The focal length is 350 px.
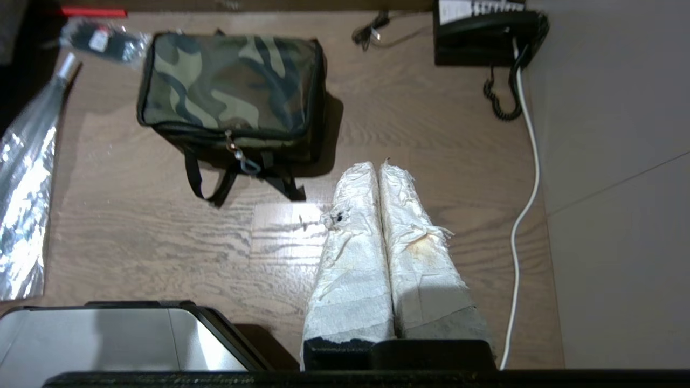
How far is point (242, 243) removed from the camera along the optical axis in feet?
2.311

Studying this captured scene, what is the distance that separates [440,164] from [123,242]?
67.9 cm

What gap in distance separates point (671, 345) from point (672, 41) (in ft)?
1.192

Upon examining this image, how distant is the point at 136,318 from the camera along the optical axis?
0.425 m

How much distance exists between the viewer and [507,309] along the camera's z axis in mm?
649

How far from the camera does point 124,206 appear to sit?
73.6cm

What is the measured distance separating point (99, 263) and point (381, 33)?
80.0cm

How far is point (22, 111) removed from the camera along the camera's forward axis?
0.786m

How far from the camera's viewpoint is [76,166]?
0.768 m

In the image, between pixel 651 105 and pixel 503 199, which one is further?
pixel 503 199

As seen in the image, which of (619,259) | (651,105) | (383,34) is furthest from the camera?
(383,34)

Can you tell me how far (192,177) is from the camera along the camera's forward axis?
64.4cm

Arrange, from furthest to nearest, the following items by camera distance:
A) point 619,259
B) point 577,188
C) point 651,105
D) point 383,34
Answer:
point 383,34 > point 577,188 > point 619,259 > point 651,105

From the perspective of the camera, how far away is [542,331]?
640 millimetres

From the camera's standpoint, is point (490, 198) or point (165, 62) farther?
point (490, 198)

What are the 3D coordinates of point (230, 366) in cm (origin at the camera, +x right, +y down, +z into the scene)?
(-13.8, 20.4, 41.3)

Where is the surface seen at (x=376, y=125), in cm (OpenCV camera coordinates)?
(6.6, -15.4, 76.6)

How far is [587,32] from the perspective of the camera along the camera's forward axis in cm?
56.9

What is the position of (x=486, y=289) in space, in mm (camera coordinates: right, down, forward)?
(268, 178, 661)

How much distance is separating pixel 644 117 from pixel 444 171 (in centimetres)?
34.0

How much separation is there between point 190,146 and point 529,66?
73.3 cm

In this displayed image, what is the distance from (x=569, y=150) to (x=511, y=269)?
244mm

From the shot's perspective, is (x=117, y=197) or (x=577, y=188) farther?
(x=117, y=197)
